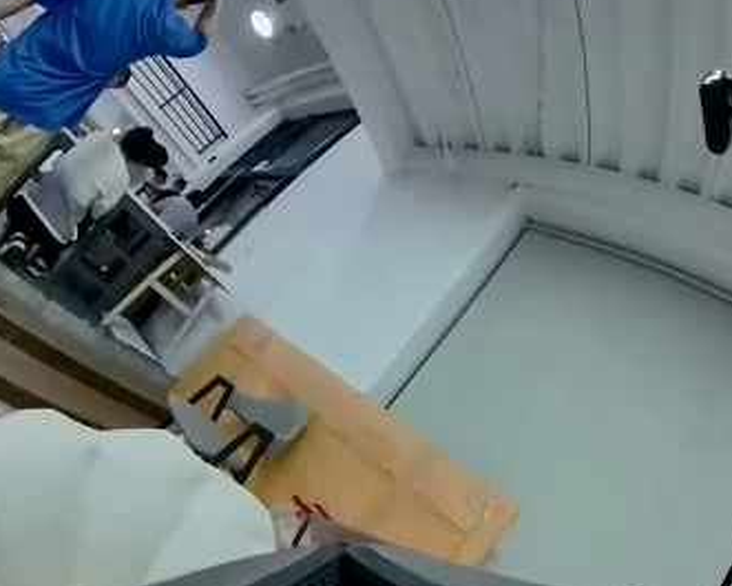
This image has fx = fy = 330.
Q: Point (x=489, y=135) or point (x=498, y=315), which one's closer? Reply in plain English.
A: It's point (x=498, y=315).
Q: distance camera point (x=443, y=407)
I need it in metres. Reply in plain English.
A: About 1.5 metres.
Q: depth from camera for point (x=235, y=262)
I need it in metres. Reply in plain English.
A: 2.8 metres or so.
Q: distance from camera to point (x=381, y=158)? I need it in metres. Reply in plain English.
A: Around 2.7 metres.
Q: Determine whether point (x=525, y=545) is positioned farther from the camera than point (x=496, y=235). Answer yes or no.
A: No.
